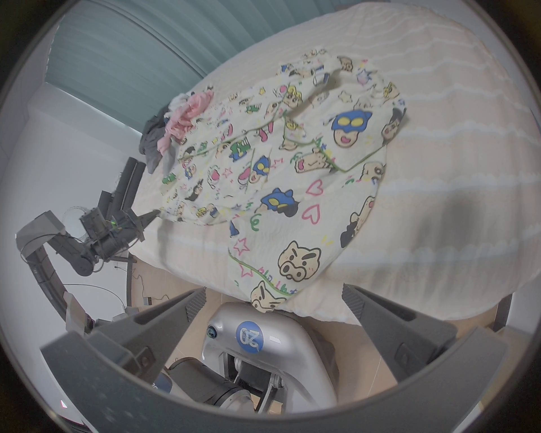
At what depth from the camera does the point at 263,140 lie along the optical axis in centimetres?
24.5

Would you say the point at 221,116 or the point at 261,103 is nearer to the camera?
the point at 261,103

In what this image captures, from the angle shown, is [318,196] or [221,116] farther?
[221,116]

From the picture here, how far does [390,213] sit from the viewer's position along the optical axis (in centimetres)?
12.9

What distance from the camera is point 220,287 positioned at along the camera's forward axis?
0.771 ft

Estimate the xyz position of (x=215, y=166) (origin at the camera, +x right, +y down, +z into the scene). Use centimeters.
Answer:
(-11.9, -11.0, 29.7)

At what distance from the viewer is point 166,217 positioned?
37.2 centimetres

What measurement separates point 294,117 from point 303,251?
0.207m

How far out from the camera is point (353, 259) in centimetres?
14.0

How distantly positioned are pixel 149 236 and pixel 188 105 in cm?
53.8

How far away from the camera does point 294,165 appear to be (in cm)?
18.7

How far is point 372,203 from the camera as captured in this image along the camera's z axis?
13.7 cm

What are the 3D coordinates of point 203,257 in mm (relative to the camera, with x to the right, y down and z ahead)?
(-127, 77, 257)

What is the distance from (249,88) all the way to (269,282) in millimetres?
496

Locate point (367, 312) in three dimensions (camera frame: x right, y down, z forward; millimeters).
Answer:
(52, 52, 62)

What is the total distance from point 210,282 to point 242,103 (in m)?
0.433

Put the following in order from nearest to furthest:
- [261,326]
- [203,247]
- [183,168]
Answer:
1. [203,247]
2. [261,326]
3. [183,168]

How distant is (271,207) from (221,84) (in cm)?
75.0

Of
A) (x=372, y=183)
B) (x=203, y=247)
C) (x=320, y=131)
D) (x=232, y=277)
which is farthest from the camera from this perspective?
(x=203, y=247)

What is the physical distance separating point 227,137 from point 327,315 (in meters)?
0.386

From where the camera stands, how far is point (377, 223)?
0.134m

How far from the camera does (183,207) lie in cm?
33.2
